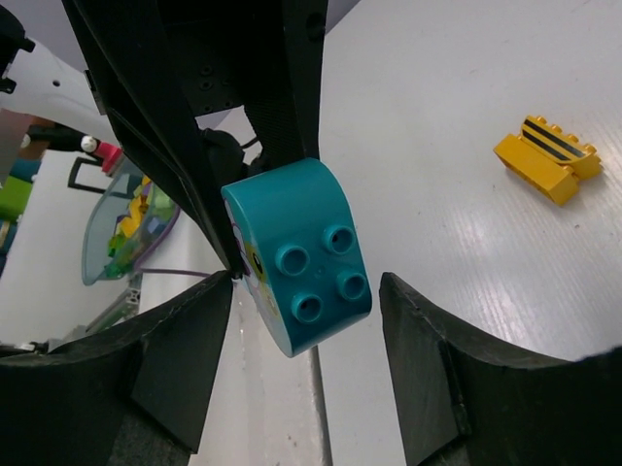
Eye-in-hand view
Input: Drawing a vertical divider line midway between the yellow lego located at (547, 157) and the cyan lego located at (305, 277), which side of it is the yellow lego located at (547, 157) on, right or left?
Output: right
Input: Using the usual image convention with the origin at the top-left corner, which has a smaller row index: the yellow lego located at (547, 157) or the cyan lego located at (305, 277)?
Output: the yellow lego
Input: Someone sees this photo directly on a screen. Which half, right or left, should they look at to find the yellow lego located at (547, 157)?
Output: right
